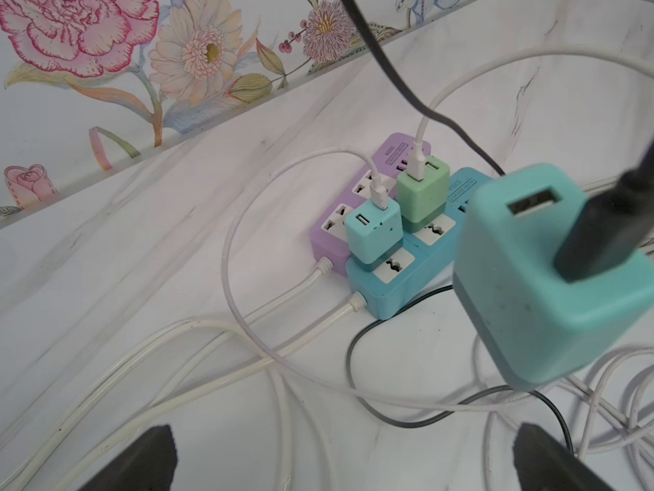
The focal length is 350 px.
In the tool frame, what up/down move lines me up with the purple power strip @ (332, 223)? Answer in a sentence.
The up/down move of the end effector in its own frame that lines it up with the purple power strip @ (332, 223) is 39 mm down.
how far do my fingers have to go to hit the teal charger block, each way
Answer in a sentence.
In the tool frame, the teal charger block is offset from the fingertips by 54 mm right, 40 mm up and 17 mm forward.
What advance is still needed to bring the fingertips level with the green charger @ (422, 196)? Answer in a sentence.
The forward distance from the fingertips along the approach axis to the green charger @ (422, 196) is 197 mm.
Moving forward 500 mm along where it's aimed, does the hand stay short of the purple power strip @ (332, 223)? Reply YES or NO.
NO
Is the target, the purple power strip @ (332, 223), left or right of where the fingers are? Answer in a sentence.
Horizontally, the purple power strip @ (332, 223) is offset from the gripper to the left.
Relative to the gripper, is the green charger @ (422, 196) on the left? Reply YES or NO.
NO
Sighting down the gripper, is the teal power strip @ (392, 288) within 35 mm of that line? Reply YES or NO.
NO
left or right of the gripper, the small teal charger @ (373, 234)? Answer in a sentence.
To line up with the small teal charger @ (373, 234), the gripper must shift right.
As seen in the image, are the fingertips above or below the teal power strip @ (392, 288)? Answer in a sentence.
The fingertips appear below the teal power strip @ (392, 288) in the image.
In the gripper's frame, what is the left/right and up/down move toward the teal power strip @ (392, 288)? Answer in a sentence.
In the gripper frame, pointing the fingers straight at the teal power strip @ (392, 288) calls for a shift of 35 mm right and 60 mm down.
